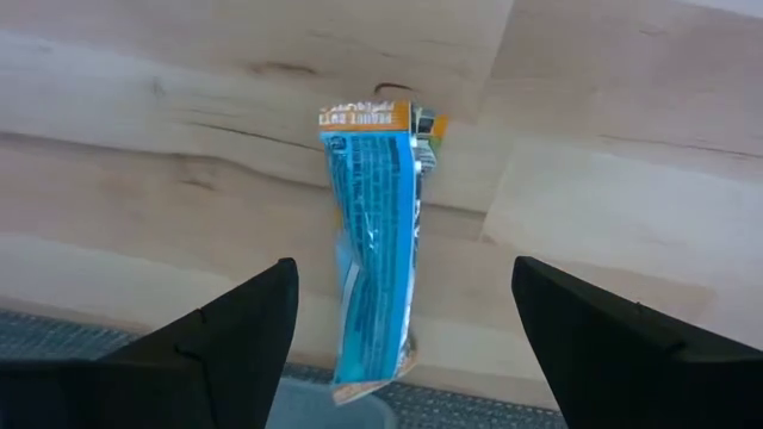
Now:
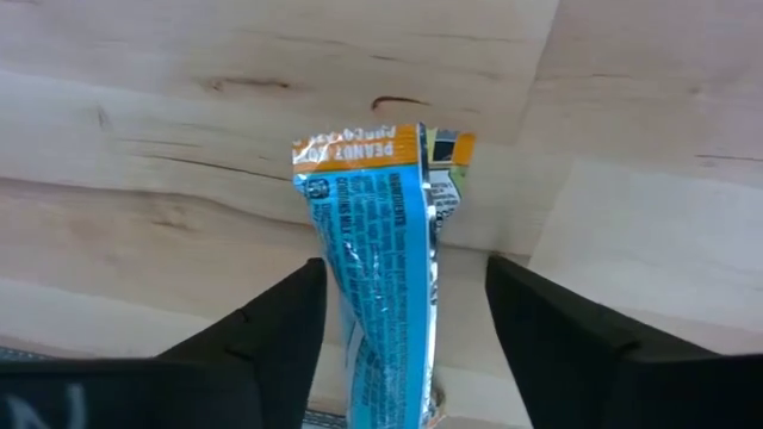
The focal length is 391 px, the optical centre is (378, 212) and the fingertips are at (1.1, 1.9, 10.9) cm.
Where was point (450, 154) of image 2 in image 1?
[430, 128]
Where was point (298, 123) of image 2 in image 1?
[318, 100]
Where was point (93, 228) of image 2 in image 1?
[127, 187]
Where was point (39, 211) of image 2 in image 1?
[79, 171]
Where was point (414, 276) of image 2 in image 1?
[404, 211]
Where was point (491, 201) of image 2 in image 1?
[459, 168]
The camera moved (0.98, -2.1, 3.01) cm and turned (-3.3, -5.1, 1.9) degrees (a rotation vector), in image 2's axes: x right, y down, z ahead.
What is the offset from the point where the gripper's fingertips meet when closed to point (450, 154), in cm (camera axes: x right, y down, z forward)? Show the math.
Same point in image 1: (430, 128)
Lens distortion: small
With the camera's turn undone = (430, 128) rotated by (3.3, 5.1, -1.9) degrees = (464, 100)
Disparity in y = 100 - 154 = -54 px
Pixels from centre = 100 - 212 = -112 px
Depth = (focal length * move down - pixels from centre * move ahead) / disparity = (391 * (-2.1) - (-112) * 3.01) / (-54) = (-821.1 - (-337.12)) / (-54) = -483.98 / (-54) = 9.0 cm
Right of the camera = (x - centre x) * depth / focal length = (450 - 378) * 9.0 / 391 = 1.7 cm
Down from the camera = (y - centre y) * depth / focal length = (154 - 212) * 9.0 / 391 = -1.3 cm
Offset = (right, down, depth) - fingertips = (1.7, -1.3, 9.0) - (1.1, 1.9, 10.9) = (0.6, -3.2, -1.9) cm
Would closing now pinch that exact spot? no
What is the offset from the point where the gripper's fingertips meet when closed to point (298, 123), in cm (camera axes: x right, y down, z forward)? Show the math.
Same point in image 1: (318, 100)
Lens distortion: small
With the camera's turn undone = (318, 100) rotated by (3.3, 5.1, -1.9) degrees = (348, 78)
Disparity in x = 348 - 298 = 50 px
Pixels from centre = 348 - 378 = -30 px
Depth = (focal length * move right - pixels from centre * move ahead) / disparity = (391 * 0.98 - (-30) * 3.01) / 50 = (383.18 - (-90.3)) / 50 = 473.48 / 50 = 9.5 cm
Right of the camera = (x - centre x) * depth / focal length = (298 - 378) * 9.5 / 391 = -1.9 cm
Down from the camera = (y - centre y) * depth / focal length = (123 - 212) * 9.5 / 391 = -2.2 cm
Offset = (right, down, depth) - fingertips = (-1.9, -2.2, 9.5) - (1.1, 1.9, 10.9) = (-3.0, -4.1, -1.4) cm
Would closing now pinch that exact spot? no
